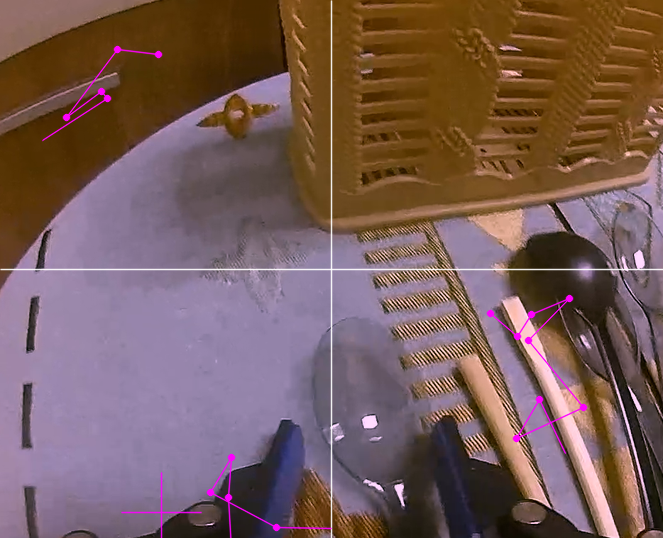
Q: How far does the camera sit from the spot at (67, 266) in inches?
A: 6.8
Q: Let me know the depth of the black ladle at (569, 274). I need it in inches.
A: 5.4
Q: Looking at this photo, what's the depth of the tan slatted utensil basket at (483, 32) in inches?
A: 4.3
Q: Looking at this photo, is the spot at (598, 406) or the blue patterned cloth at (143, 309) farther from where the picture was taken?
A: blue patterned cloth at (143, 309)
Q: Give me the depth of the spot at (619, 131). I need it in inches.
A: 6.0
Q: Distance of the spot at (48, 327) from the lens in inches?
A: 6.1
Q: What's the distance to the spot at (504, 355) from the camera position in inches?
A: 5.5
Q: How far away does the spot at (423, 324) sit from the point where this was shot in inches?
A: 5.8
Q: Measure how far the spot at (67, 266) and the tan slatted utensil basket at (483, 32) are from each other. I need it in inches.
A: 7.3
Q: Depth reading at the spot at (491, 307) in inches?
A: 5.9
